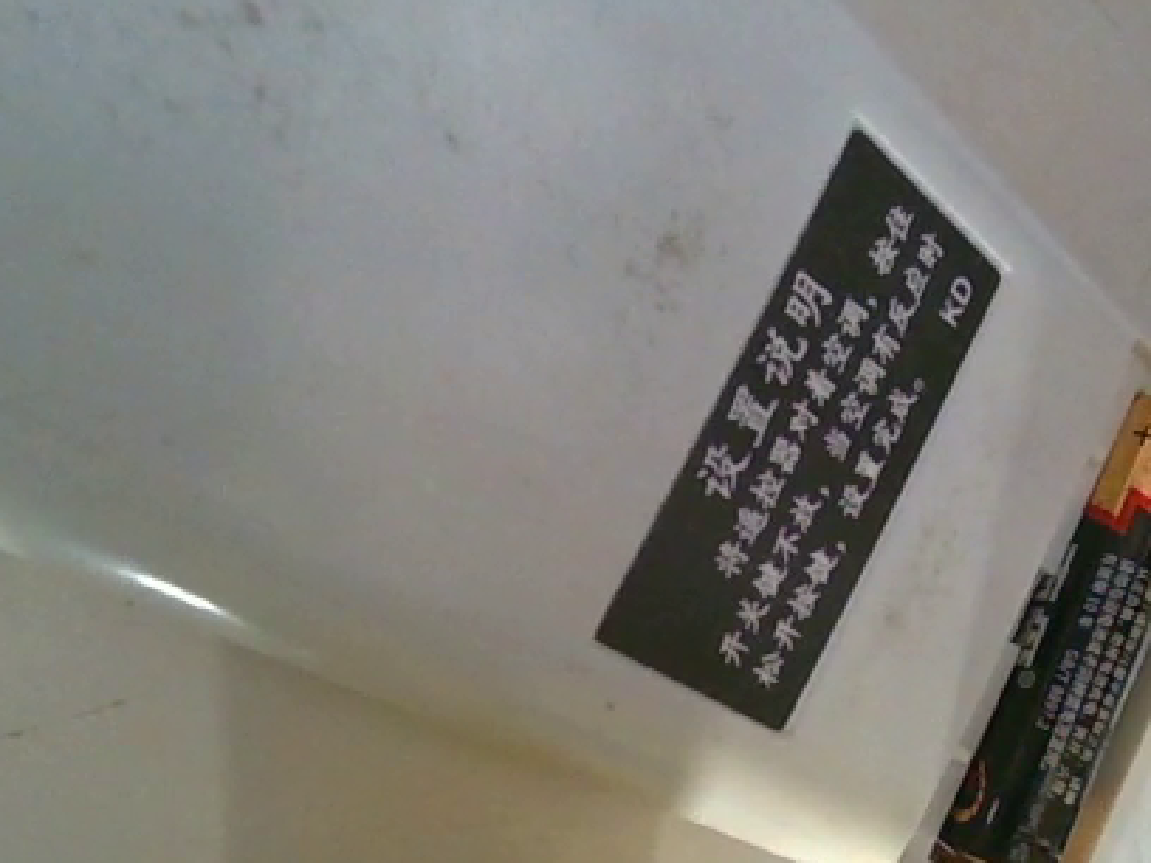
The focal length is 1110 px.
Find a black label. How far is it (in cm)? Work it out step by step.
Position in the image: (732, 599)
Edge pixels: (689, 683), (930, 201)
Span in the image = √((930 − 689)² + (683 − 201)²) = 539 px
True span ≈ 3.6 cm
Depth = focal length × true span / span in the image = 1110 × 3.6 / 539 = 7.4 cm
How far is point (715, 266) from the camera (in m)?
0.07
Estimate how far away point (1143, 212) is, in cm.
11.6
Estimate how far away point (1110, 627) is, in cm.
9.2
